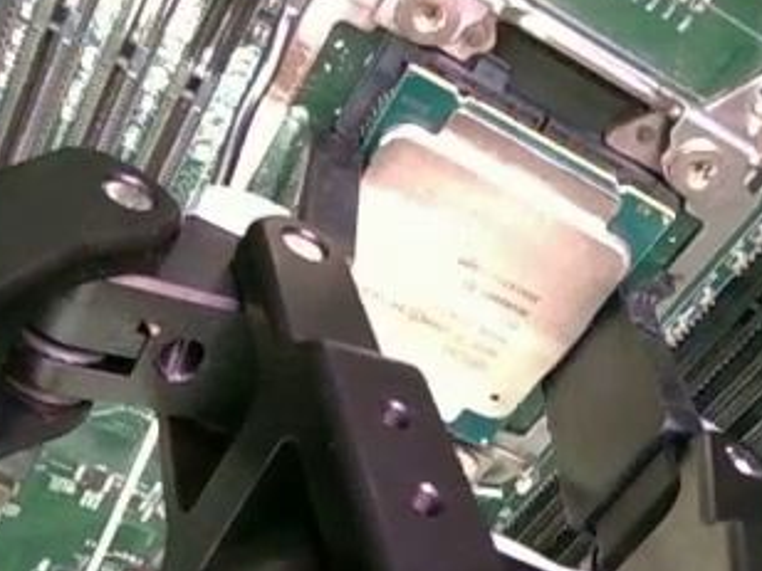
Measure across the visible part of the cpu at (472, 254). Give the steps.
Real size ≈ 4.2 cm
Edge pixels: (364, 172), (579, 335)
Size in the image = √((579 - 364)² + (335 - 172)²) = 270 px
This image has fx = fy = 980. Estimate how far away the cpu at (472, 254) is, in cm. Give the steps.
Depth = focal length × real size / size in the image = 980 × 4.2 / 270 = 15.2 cm
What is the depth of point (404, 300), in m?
0.15
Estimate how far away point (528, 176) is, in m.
0.14
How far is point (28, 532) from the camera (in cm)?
20.3
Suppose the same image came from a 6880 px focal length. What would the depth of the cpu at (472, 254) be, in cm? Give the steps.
Depth = focal length × real size / size in the image = 6880 × 4.2 / 270 = 107.0 cm
